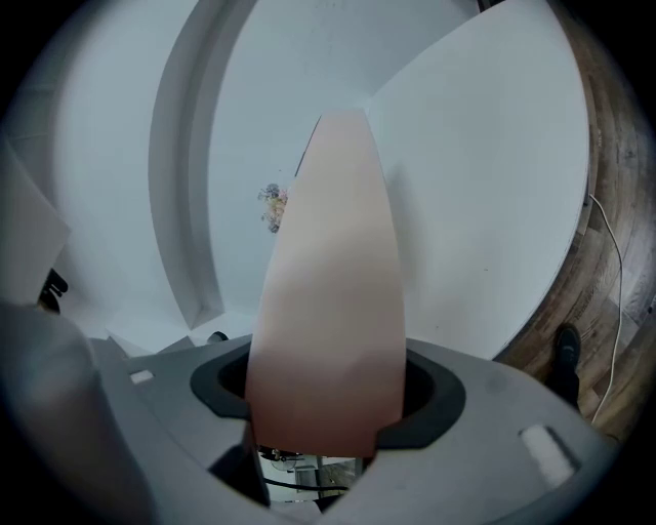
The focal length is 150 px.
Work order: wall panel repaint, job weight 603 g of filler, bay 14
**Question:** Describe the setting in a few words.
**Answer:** Indoors, a room with white walls

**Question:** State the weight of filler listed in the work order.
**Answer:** 603 g

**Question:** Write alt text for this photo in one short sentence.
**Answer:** A fisheye view past a grey gripper shows a smooth, pale pink panel in front of white walls.

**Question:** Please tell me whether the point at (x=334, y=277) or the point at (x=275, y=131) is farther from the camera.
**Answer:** the point at (x=275, y=131)

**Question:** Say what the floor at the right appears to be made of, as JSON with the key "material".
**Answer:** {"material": "wood or wood-look planks"}

